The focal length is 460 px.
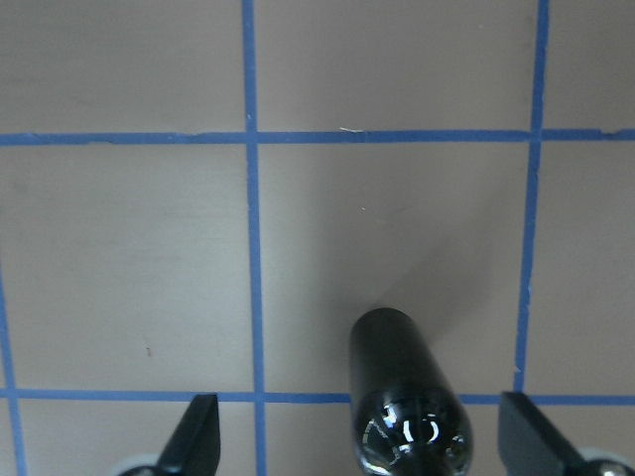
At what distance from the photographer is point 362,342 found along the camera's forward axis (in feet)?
1.203

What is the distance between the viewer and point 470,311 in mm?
414

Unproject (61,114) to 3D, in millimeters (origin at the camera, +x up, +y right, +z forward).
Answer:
(106, -226, 397)

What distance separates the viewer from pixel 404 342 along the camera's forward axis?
0.341 m

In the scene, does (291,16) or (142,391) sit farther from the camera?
(142,391)

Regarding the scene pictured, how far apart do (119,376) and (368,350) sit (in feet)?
0.816

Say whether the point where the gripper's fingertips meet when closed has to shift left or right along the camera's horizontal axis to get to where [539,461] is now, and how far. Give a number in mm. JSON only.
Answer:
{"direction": "right", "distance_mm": 45}

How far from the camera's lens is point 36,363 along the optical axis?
17.14 inches

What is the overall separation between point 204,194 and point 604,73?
1.153 ft

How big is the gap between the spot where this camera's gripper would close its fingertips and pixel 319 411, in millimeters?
294

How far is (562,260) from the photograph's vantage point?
40.4 centimetres

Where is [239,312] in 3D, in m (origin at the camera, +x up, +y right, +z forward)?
(-0.069, -0.075, 0.421)

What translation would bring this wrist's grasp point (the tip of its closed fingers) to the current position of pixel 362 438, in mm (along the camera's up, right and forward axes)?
(-61, 12, 112)

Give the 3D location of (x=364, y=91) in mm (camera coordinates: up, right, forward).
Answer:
(122, 36, 386)

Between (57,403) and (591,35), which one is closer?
(591,35)

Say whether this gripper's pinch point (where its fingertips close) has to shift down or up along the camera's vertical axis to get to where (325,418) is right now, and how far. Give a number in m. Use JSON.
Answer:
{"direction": "down", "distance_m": 0.114}

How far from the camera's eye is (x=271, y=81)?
387 millimetres

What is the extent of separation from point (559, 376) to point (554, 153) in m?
0.203

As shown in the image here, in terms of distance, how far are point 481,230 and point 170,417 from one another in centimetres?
33.9

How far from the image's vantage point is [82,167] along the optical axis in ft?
1.324

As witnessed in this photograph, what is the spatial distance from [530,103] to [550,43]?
50 mm

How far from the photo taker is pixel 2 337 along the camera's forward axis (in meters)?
0.432

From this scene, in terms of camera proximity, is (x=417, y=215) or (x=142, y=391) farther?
(x=142, y=391)

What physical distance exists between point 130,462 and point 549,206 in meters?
0.460

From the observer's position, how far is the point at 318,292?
41.5 cm
